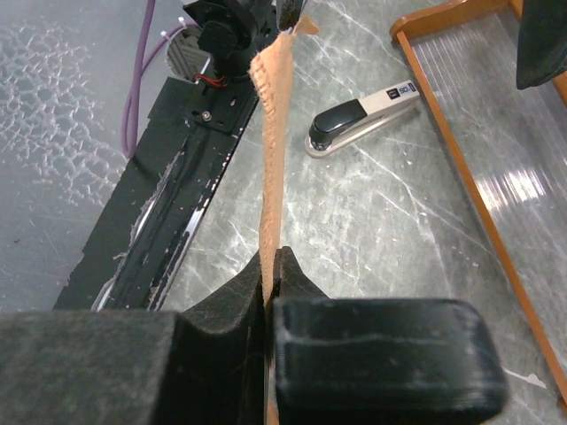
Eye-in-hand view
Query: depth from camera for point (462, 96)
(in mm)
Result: 455 millimeters.
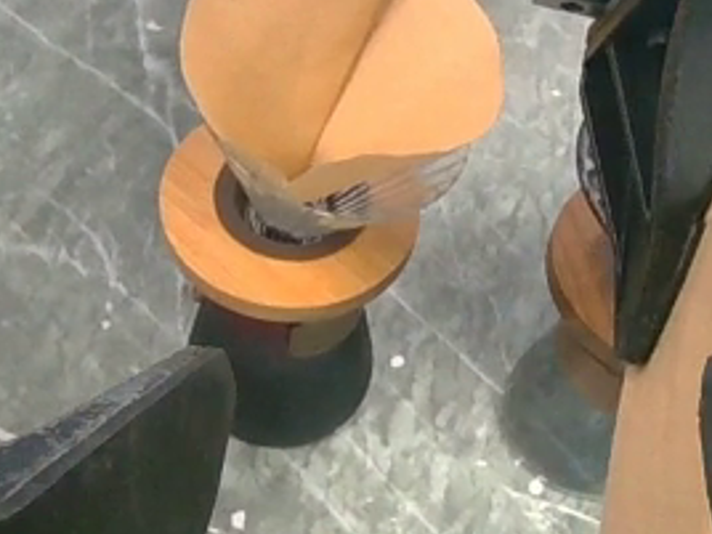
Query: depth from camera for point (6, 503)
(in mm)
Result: 96 millimeters.
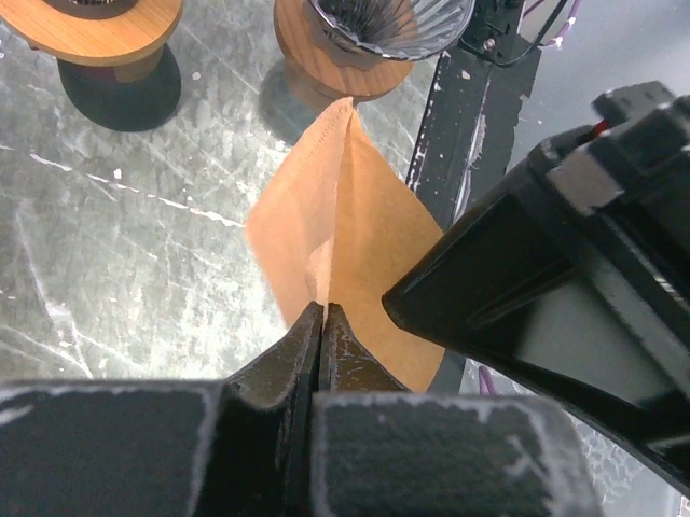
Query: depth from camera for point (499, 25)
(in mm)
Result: 482 millimeters.
